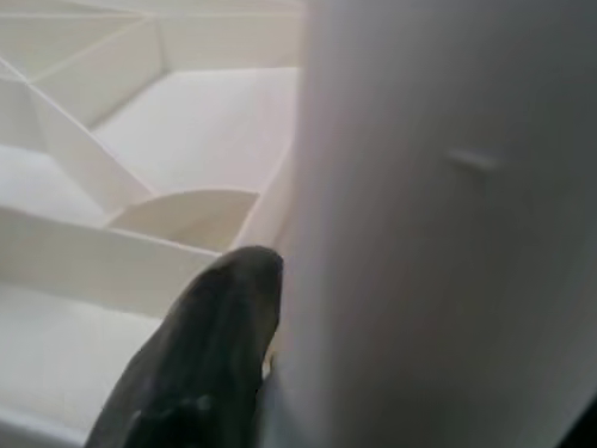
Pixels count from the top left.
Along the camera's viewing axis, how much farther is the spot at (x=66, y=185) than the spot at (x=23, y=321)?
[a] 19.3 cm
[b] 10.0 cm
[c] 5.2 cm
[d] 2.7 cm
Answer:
[c]
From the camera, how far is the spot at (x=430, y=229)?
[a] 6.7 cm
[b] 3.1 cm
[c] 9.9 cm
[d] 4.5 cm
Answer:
[d]
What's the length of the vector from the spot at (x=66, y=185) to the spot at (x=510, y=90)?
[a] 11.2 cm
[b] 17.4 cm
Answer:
[b]
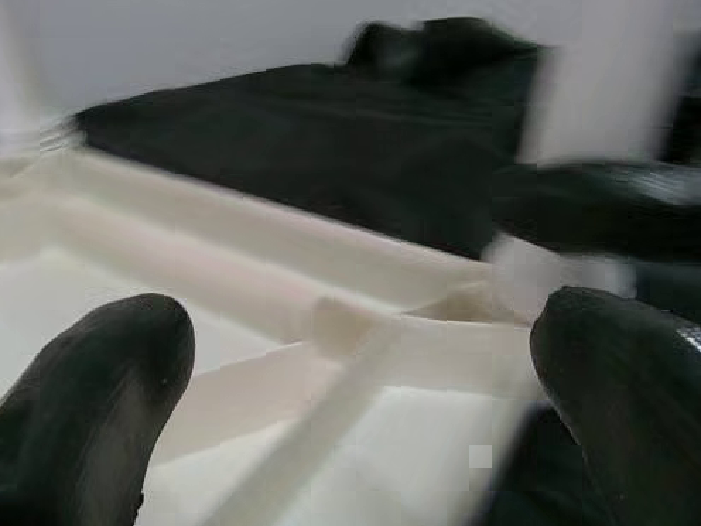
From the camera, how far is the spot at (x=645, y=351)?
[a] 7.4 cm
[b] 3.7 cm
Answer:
[a]
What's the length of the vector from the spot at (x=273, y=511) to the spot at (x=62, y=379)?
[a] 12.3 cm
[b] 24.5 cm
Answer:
[a]
